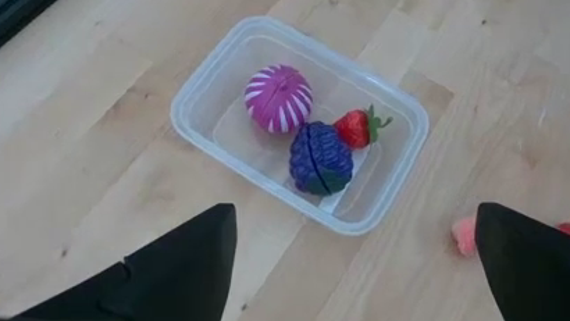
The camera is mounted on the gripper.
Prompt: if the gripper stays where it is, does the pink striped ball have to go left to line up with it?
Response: No

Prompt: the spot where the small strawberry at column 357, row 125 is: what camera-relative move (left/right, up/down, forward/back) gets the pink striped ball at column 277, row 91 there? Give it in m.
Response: 0.064 right; 0.026 down; 0.011 forward

